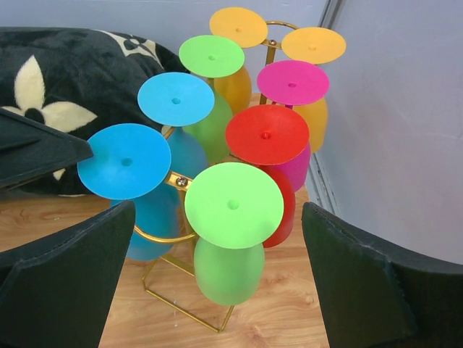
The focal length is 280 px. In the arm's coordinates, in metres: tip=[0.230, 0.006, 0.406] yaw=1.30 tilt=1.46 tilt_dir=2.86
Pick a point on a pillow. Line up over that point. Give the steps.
Pillow: at (74, 81)
Spot straight below the gripper: (214, 244)
Error right in the picture ≈ -0.221 m
Error up in the picture ≈ 0.288 m
Picture right, in the arm's axes = (cos(yaw), sin(yaw)) = (cos(1.30), sin(1.30)) = (0.267, 0.964)
Picture up, in the arm's axes = (-sin(yaw), cos(yaw)) = (-0.964, 0.267)
Move = error right × picture right + error up × picture up = -0.221 × (0.267, 0.964) + 0.288 × (-0.964, 0.267) = (-0.337, -0.136) m
Goal = tip + move = (0.230, 0.006) + (-0.337, -0.136) = (-0.107, -0.130) m
Length of the move = √((-0.337)² + (-0.136)²) = 0.363 m
Already lined up (within 0.02 m)? 0.363 ≥ 0.02, so no
